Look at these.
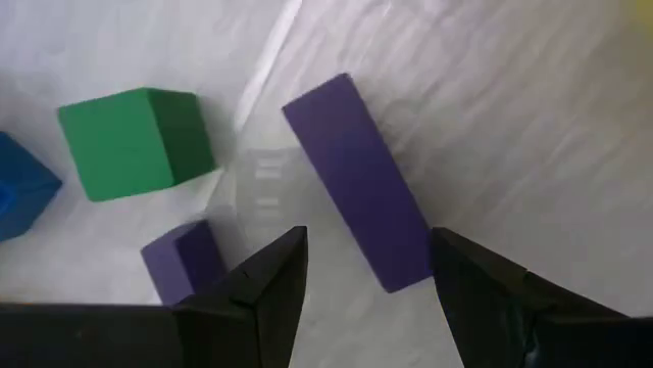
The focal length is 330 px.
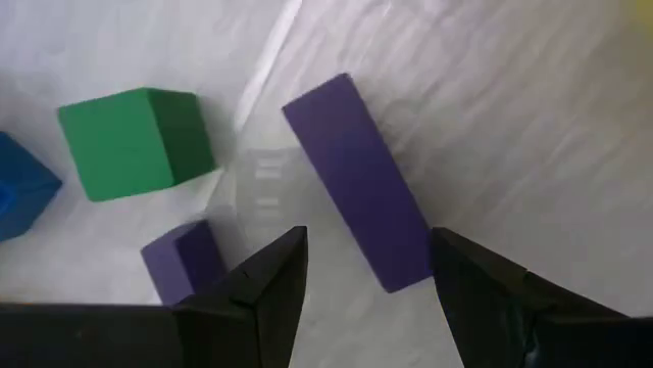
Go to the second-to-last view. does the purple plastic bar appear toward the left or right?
left

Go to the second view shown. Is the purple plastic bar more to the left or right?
left

